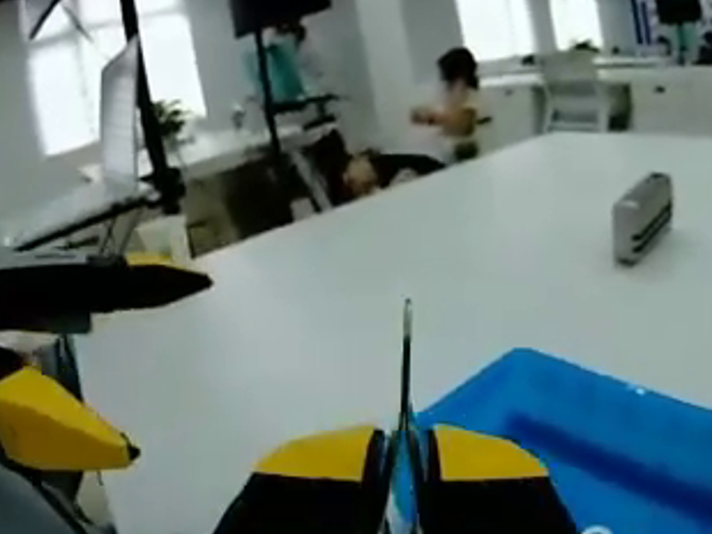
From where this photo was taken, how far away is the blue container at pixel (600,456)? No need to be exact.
It's about 24 centimeters away.
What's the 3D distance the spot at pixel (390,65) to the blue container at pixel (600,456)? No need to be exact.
422 centimeters or so.
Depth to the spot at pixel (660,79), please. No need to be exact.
That's 213 centimeters.
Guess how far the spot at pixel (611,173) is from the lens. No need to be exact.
Roughly 74 centimeters.
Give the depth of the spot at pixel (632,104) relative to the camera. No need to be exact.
Maybe 235 centimeters.
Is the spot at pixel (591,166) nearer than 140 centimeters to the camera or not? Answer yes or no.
yes
